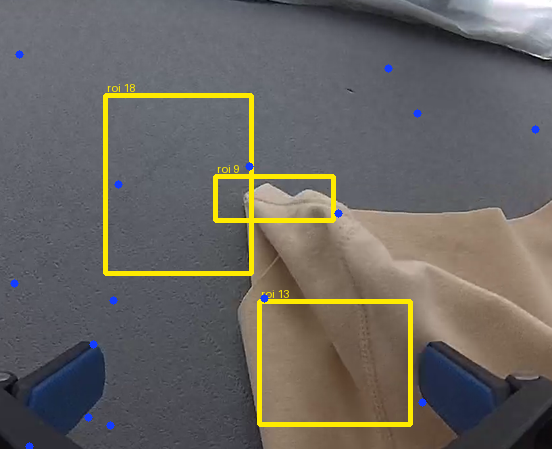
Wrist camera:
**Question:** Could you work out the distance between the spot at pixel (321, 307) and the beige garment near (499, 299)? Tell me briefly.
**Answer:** Approximately 6.1 centimeters.

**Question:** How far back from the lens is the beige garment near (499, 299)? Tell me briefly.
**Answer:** The depth is 15.7 centimeters.

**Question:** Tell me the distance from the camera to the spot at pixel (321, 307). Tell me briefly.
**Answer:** Close to 15.3 centimeters.

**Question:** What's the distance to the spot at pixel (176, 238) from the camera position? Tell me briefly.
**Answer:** Roughly 18.9 centimeters.

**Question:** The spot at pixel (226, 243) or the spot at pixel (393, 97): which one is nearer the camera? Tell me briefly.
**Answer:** Going with the spot at pixel (226, 243).

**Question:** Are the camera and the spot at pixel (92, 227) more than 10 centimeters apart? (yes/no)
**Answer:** yes

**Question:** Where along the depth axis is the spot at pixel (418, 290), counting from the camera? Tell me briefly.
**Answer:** About 15.0 centimeters.

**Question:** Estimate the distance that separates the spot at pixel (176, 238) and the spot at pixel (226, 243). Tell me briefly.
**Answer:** It comes to 1.9 centimeters.

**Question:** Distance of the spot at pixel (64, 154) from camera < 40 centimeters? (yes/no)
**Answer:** yes

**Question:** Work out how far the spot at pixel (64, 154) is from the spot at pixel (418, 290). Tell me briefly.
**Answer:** Close to 15.1 centimeters.

